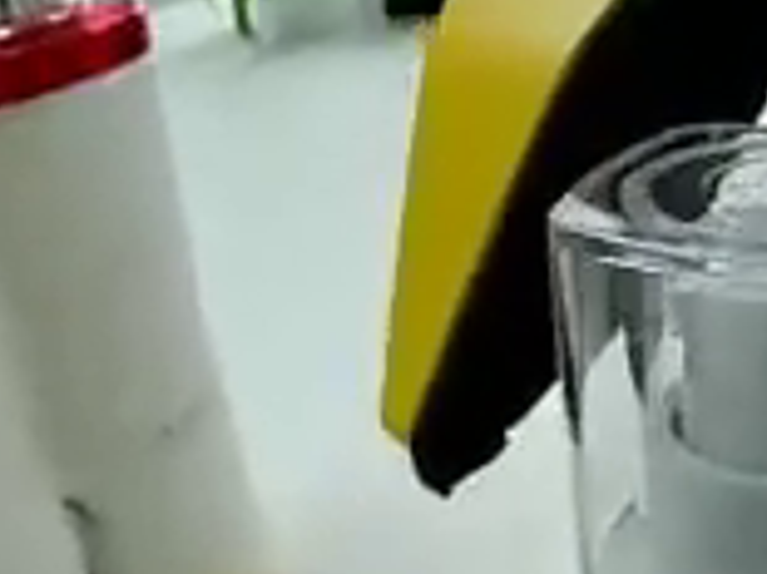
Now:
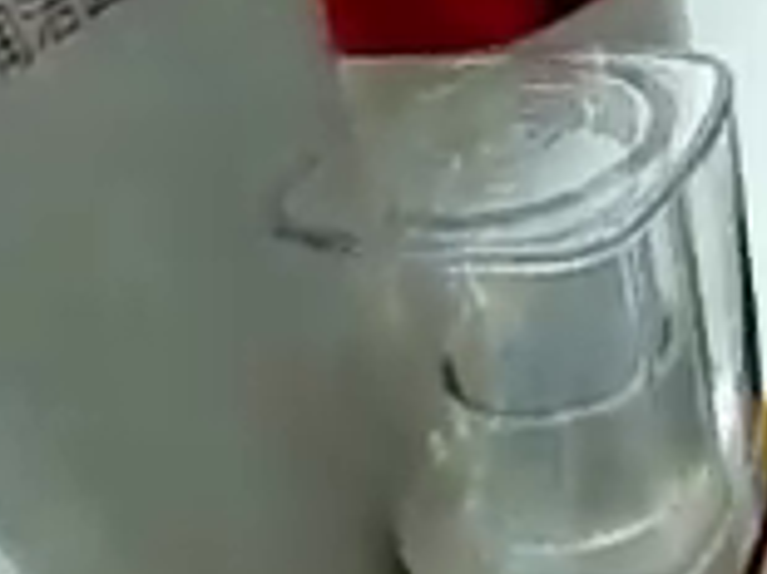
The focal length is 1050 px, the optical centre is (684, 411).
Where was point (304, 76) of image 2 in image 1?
out of view
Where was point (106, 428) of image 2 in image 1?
out of view
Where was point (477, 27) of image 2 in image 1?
[22, 92]
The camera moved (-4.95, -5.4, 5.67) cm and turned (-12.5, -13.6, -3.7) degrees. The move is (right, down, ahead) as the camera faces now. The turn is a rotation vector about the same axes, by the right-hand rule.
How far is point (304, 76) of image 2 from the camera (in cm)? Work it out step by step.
Match in image 1: out of view, so can't triangulate
Depth by eye ~ 7.7 cm
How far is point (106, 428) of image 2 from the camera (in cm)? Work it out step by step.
Match in image 1: out of view, so can't triangulate
Depth by eye ~ 6.3 cm
